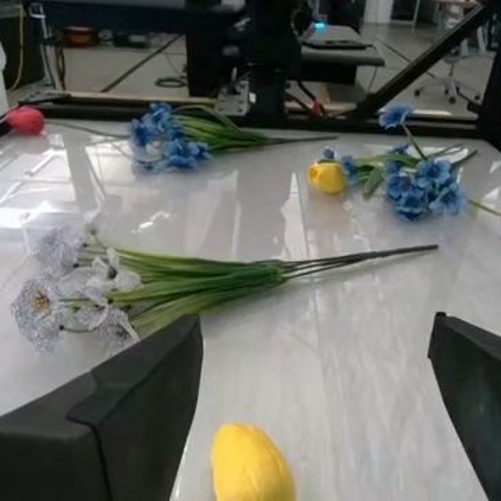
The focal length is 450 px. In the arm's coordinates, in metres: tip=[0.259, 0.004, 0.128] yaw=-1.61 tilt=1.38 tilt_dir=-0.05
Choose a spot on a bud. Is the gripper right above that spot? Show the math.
Bud: pixel (251, 464)
Where the gripper would land: below the picture
Error right in the picture ≈ -0.017 m
Error up in the picture ≈ 0.041 m
Picture right, in the arm's axes = (cos(yaw), sin(yaw)) = (cos(-1.61), sin(-1.61)) = (-0.039, -0.999)
Picture up, in the arm's axes = (-sin(yaw), cos(yaw)) = (0.999, -0.039)
Move = error right × picture right + error up × picture up = -0.017 × (-0.039, -0.999) + 0.041 × (0.999, -0.039) = (0.042, 0.015) m
Target = tip + move = (0.259, 0.004) + (0.042, 0.015) = (0.301, 0.019) m
Distance to move = √(0.042² + 0.015²) = 0.045 m
Lined up (within 0.02 m)? 0.045 ≥ 0.02, so no
